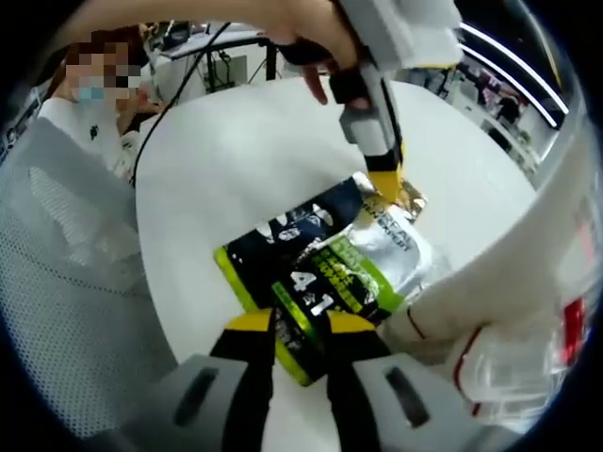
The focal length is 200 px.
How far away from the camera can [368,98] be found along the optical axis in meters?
0.10

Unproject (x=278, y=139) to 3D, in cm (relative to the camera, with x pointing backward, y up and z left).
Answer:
(-22.8, 10.6, 2.7)

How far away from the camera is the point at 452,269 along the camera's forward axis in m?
0.15

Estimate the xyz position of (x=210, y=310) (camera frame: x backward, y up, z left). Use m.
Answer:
(-0.118, -0.058, 0.062)

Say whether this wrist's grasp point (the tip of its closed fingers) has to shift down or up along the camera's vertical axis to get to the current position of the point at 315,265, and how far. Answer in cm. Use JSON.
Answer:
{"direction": "up", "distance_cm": 2.7}

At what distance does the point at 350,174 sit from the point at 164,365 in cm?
24.6

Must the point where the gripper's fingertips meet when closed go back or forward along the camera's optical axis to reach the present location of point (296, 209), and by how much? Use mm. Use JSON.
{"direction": "forward", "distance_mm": 39}

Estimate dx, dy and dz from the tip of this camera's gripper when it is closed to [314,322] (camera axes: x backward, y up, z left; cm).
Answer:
(0.9, -0.8, 0.2)

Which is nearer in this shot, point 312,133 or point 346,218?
point 346,218

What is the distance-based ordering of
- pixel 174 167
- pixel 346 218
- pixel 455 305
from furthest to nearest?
1. pixel 174 167
2. pixel 346 218
3. pixel 455 305

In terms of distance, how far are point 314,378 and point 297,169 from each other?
0.18 metres

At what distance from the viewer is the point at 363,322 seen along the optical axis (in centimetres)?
9.3

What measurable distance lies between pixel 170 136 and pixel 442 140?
1.631 ft

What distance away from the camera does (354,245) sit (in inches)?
6.00

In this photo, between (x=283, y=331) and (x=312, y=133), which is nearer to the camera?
(x=283, y=331)

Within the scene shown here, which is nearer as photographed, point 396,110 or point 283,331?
point 283,331

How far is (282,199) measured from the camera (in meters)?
0.17

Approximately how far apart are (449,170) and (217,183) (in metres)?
0.33

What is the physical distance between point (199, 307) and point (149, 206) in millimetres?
121

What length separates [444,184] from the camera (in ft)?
0.72

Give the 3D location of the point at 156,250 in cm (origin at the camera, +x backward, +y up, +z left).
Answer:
(-13.6, -2.1, 12.2)

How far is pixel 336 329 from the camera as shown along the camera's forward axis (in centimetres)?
8.9

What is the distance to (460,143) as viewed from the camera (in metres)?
0.33

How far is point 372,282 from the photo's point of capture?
13.6 cm

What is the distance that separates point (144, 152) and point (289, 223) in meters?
0.25

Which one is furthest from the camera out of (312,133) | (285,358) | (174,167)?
(312,133)

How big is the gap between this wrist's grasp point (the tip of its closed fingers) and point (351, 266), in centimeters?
4.0
